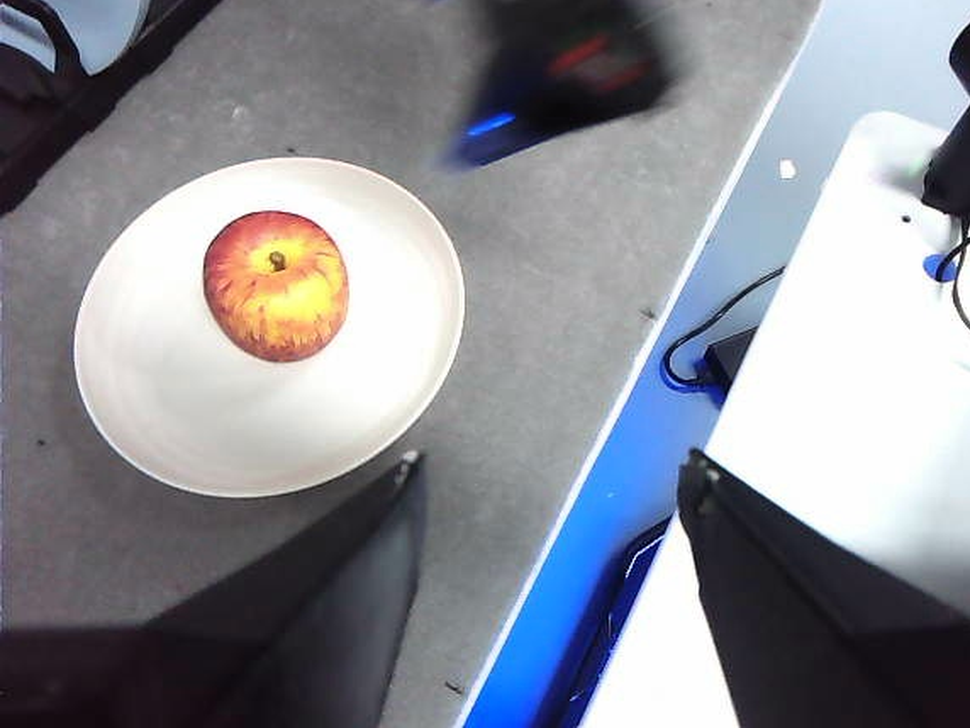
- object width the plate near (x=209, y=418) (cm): 20.2
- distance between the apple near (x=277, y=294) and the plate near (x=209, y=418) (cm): 7.9
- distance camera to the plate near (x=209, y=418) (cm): 40.3
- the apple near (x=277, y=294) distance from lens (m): 0.384
